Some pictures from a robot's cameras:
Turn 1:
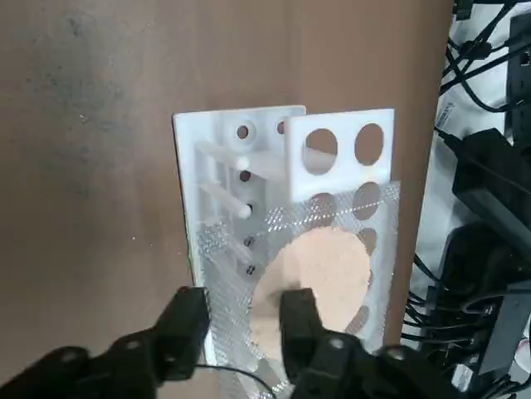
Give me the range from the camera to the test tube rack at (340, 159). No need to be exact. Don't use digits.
seventeen centimetres
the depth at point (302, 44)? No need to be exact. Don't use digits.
twenty-four centimetres
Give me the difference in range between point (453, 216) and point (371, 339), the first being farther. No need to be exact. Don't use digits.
twenty centimetres
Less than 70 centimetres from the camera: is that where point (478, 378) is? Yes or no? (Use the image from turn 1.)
yes
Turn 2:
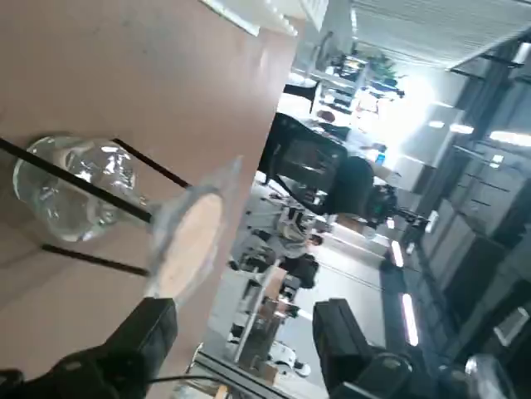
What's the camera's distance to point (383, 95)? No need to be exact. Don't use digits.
five hundred forty-five centimetres
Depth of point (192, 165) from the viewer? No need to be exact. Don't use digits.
forty-eight centimetres
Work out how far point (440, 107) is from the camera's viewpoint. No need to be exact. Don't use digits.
five hundred fifty-two centimetres
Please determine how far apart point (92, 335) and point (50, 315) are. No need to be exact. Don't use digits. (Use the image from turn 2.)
ten centimetres
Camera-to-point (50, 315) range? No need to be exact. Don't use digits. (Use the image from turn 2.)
thirty-one centimetres
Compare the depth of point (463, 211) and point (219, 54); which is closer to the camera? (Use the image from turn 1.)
point (219, 54)
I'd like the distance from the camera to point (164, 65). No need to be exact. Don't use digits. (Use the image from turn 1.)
twenty centimetres
